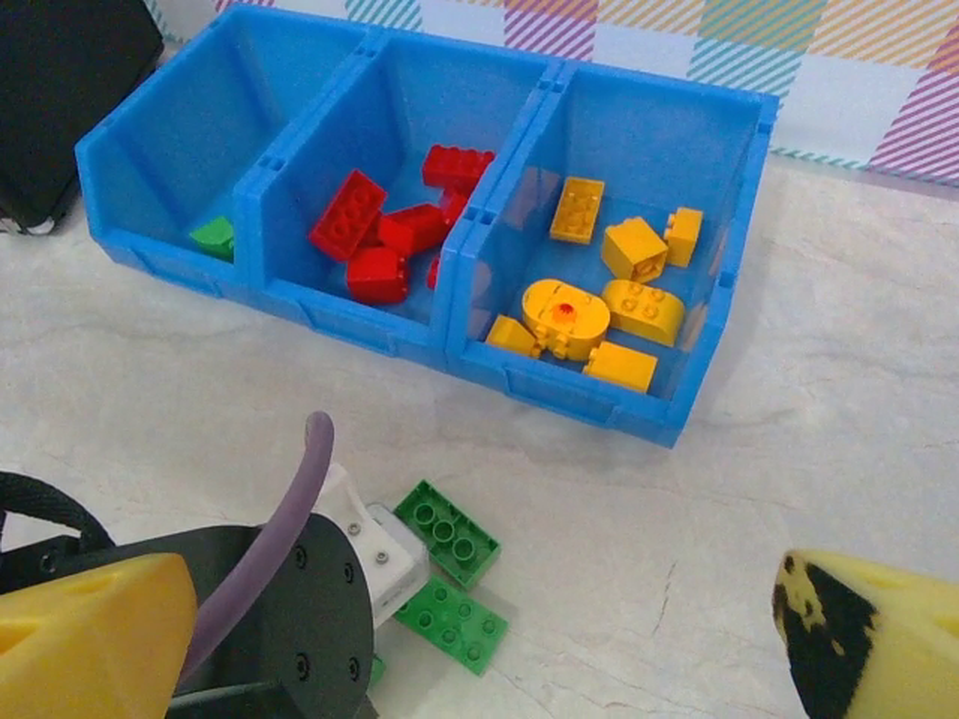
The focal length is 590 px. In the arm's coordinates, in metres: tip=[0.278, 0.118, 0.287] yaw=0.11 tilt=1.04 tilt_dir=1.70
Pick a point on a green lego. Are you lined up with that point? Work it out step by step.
Green lego: pixel (457, 625)
Where the gripper would land, going straight down: (498, 700)
Error right in the image ≈ -0.022 m
Error up in the image ≈ 0.036 m
Image right, in the arm's axes = (cos(yaw), sin(yaw)) = (cos(0.11), sin(0.11)) = (0.994, 0.110)
Image up, in the arm's axes = (-sin(yaw), cos(yaw)) = (-0.110, 0.994)
Move = error right × image right + error up × image up = -0.022 × (0.994, 0.110) + 0.036 × (-0.110, 0.994) = (-0.026, 0.033) m
Goal = tip + move = (0.278, 0.118) + (-0.026, 0.033) = (0.252, 0.151) m
Length of the move = √((-0.026)² + 0.033²) = 0.042 m
Lined up (within 0.02 m)? 0.042 ≥ 0.02, so no
